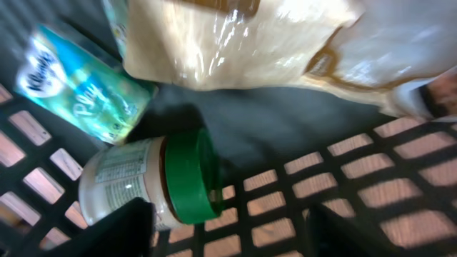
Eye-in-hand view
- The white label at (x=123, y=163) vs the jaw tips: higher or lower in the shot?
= higher
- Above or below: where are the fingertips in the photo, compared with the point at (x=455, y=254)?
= above
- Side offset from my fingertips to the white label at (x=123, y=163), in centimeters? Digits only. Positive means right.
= -6.8
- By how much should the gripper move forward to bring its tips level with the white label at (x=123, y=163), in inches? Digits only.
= 2.1
